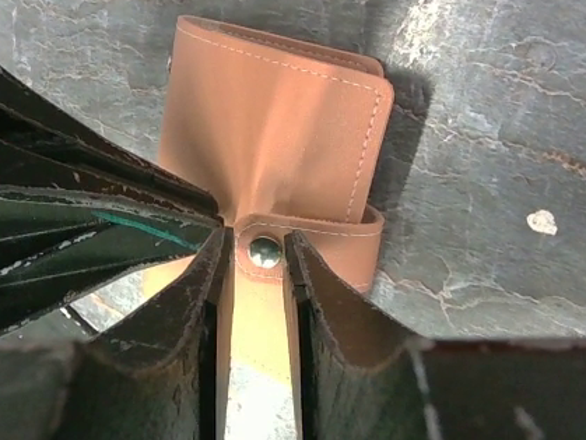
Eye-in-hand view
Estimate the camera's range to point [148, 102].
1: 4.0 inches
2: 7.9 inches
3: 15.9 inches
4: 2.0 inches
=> 2
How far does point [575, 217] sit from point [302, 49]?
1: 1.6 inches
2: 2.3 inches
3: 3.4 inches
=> 3
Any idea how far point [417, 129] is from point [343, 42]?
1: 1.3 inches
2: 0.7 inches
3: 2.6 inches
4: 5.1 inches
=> 1
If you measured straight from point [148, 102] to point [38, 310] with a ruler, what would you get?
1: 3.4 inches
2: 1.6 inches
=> 1
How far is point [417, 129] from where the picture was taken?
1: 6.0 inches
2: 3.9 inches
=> 1
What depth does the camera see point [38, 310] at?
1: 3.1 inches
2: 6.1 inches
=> 2
